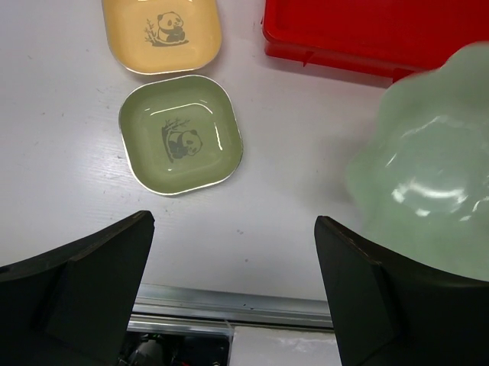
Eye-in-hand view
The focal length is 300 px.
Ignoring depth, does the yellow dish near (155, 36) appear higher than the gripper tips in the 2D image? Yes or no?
yes
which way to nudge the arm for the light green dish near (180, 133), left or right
left
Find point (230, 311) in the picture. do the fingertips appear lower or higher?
higher
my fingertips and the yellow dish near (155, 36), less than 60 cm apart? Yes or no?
yes
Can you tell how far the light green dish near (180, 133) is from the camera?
40.6 cm
